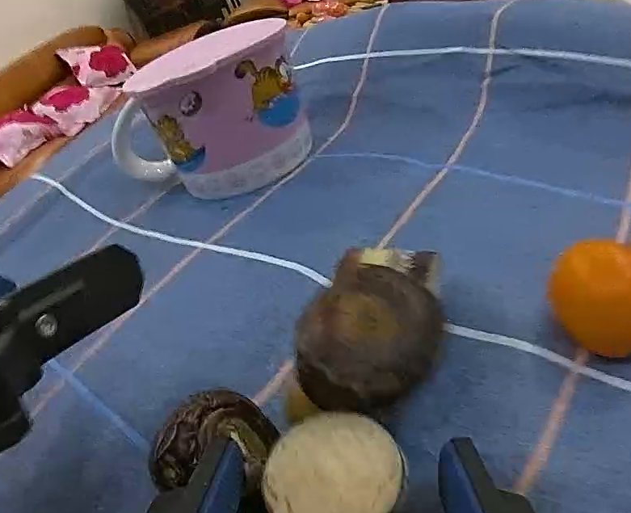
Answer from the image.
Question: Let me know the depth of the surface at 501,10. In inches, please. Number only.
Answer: 10.3

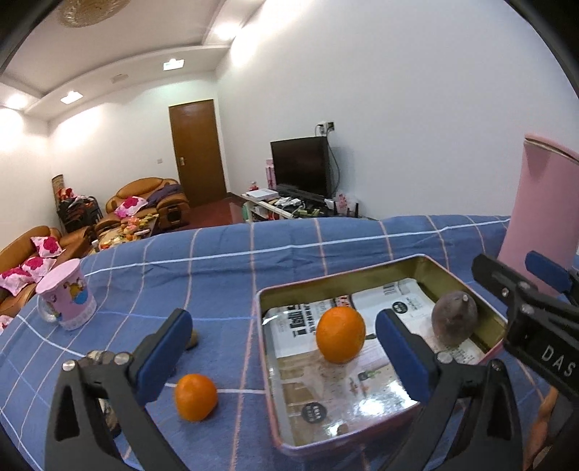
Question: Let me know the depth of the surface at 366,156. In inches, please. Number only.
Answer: 49.3

